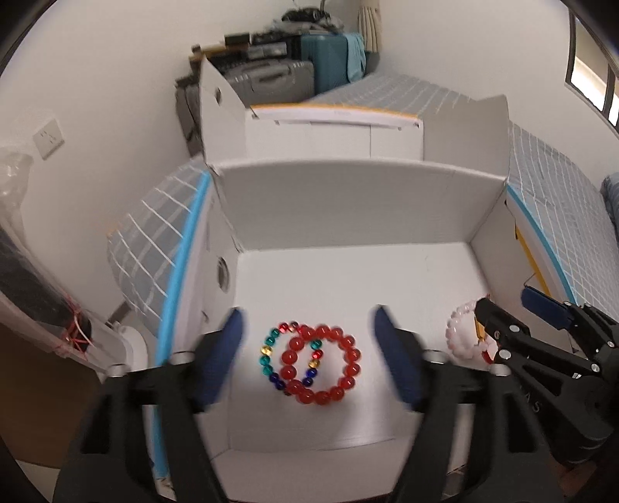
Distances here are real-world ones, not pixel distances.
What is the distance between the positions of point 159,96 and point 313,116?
1.858ft

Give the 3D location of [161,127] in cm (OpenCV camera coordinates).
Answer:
(-48.4, -42.1, 59.5)

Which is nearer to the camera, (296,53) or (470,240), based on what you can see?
(470,240)

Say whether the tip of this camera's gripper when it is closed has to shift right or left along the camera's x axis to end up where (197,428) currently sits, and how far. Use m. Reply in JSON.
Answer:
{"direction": "left", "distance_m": 0.028}

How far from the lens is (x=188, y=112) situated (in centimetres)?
56.5

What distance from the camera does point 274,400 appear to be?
0.185 meters

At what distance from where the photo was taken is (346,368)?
0.644 feet

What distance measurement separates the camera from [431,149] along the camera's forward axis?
0.377m

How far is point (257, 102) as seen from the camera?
0.578 metres

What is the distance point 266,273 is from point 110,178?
690mm

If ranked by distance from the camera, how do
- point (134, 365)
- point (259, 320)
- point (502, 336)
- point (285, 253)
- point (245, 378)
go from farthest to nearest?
point (134, 365) → point (285, 253) → point (259, 320) → point (245, 378) → point (502, 336)

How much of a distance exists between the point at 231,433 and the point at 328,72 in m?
1.041

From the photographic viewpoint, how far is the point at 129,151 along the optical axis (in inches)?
21.51

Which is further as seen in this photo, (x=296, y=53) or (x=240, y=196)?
(x=296, y=53)

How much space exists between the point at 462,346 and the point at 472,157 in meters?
0.260

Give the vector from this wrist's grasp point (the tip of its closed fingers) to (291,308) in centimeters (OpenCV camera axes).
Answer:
(-1.7, 2.1, 11.1)

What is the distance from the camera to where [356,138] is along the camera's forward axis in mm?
393

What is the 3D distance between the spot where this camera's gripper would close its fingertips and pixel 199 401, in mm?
80

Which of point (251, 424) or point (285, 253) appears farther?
point (285, 253)

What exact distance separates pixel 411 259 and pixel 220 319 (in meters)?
0.229

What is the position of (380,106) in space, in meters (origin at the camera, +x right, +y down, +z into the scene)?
(0.242, -0.493, 0.655)

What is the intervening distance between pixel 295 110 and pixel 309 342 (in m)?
0.373

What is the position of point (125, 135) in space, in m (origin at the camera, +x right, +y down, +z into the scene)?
(-0.564, -0.368, 0.502)

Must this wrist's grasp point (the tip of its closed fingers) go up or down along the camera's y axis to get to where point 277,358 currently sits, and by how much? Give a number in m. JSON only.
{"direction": "down", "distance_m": 0.062}

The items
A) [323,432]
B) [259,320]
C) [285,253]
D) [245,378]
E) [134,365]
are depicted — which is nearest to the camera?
[323,432]

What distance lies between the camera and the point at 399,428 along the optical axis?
0.164 m

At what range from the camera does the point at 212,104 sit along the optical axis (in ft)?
0.629
